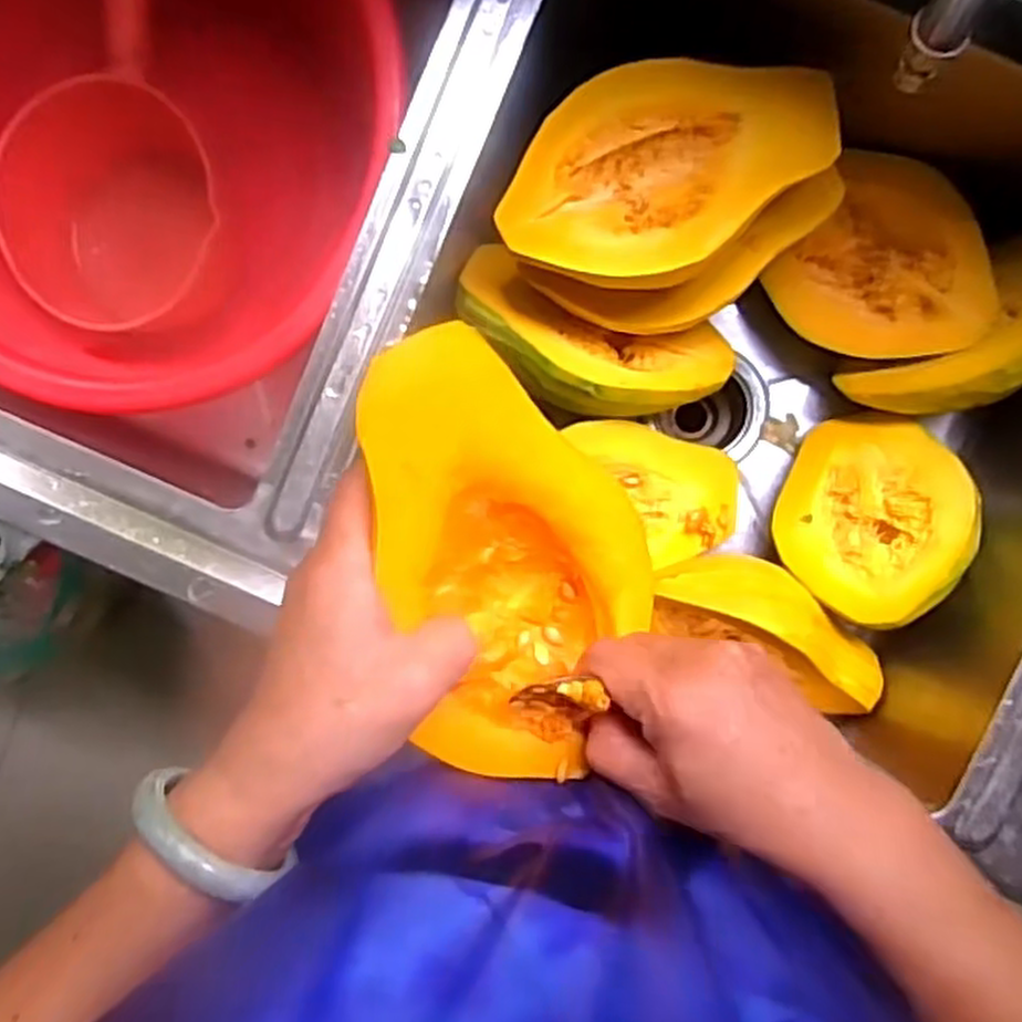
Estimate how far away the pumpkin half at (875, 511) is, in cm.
72.0
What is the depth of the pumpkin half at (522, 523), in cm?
38.3
